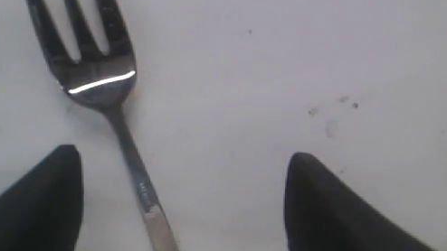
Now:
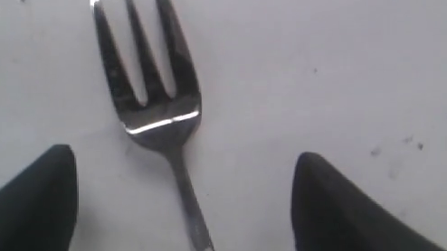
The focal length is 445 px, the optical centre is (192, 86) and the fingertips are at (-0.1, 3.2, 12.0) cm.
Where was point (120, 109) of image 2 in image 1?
[56, 70]
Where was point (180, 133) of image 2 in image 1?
[117, 92]
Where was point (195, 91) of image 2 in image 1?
[129, 53]
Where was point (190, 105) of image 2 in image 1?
[125, 64]
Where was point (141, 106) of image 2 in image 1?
[74, 63]
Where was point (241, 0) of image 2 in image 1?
out of view
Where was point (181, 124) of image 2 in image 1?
[117, 83]
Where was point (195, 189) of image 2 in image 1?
[140, 149]
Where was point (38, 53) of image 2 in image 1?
out of view
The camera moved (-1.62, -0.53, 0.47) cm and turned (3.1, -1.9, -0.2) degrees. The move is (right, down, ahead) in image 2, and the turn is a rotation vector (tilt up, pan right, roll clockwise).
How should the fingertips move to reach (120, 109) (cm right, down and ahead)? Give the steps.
In image 1: (56, 70)
Lens distortion: small
Corrected for the turn = (56, 70) rotated by (-3.1, 1.9, 0.2) degrees = (72, 94)
Parallax in x = 72 - 120 = -48 px
Pixels from centre = 72 - 192 = -120 px
Depth = (focal length · move right - pixels from centre · move ahead) / parallax = (445 · (-1.62) - (-120) · 0.47) / (-48) = (-720.9 - (-56.4)) / (-48) = -664.5 / (-48) = 13.8 cm
Right of the camera = (x - centre x) · depth / focal length = (120 - 192) · 13.8 / 445 = -2.2 cm
Down from the camera = (y - centre y) · depth / focal length = (109 - 86) · 13.8 / 445 = 0.7 cm
Offset = (right, down, depth) - fingertips = (-2.2, 0.7, 13.8) - (-0.1, 3.2, 12.0) = (-2.1, -2.5, 1.8) cm
Is that point where the fingertips would close? no
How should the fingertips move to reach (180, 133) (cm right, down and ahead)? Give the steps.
In image 1: (117, 92)
Lens distortion: small
Corrected for the turn = (117, 92) rotated by (-3.1, 1.9, 0.2) degrees = (132, 116)
Parallax in x = 132 - 180 = -48 px
Pixels from centre = 132 - 192 = -60 px
Depth = (focal length · move right - pixels from centre · move ahead) / parallax = (445 · (-1.62) - (-60) · 0.47) / (-48) = (-720.9 - (-28.2)) / (-48) = -692.7 / (-48) = 14.4 cm
Right of the camera = (x - centre x) · depth / focal length = (180 - 192) · 14.4 / 445 = -0.4 cm
Down from the camera = (y - centre y) · depth / focal length = (133 - 86) · 14.4 / 445 = 1.5 cm
Offset = (right, down, depth) - fingertips = (-0.4, 1.5, 14.4) - (-0.1, 3.2, 12.0) = (-0.3, -1.7, 2.4) cm
Is that point where the fingertips would close? no
